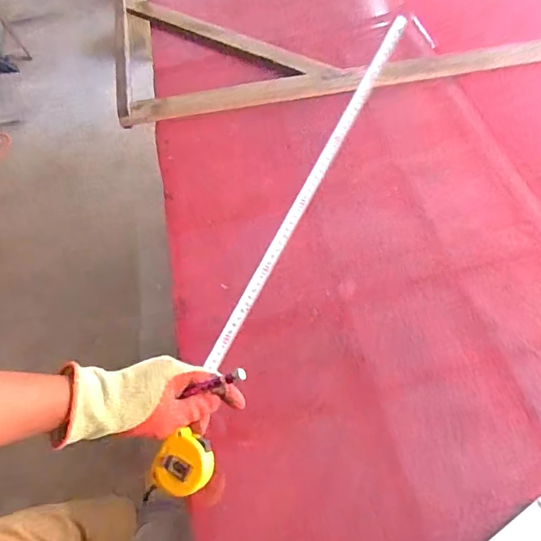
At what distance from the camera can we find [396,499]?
58.5cm

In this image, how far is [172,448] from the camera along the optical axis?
1.782 ft

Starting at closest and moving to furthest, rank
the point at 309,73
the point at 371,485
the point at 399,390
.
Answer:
the point at 371,485 < the point at 399,390 < the point at 309,73

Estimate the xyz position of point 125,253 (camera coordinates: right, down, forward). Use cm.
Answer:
(-62.7, -7.3, 202.4)

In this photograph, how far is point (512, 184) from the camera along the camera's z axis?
2.881 feet

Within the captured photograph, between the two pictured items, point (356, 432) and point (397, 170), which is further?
point (397, 170)

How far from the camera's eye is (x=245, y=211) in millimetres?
882

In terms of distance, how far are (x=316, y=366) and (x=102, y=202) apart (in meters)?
1.69

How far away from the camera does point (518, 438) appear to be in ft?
2.04

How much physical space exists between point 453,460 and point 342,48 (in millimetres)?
1459

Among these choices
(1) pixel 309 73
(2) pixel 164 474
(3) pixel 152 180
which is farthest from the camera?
(3) pixel 152 180

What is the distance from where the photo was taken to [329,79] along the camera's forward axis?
1.01 metres

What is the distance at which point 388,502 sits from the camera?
58.5 cm

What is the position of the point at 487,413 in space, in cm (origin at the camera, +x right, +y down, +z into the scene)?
(29.6, 19.5, 63.9)

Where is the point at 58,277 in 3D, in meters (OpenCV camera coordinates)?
(-0.863, 0.027, 1.903)

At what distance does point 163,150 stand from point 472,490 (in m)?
0.81

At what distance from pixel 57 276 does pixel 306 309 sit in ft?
4.89

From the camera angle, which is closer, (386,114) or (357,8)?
(386,114)

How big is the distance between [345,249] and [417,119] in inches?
14.63

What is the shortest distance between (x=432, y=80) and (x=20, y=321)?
1.62 meters

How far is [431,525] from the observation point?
0.56 meters

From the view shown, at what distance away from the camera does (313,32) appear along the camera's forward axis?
161.5 cm

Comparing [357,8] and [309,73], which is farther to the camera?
[357,8]
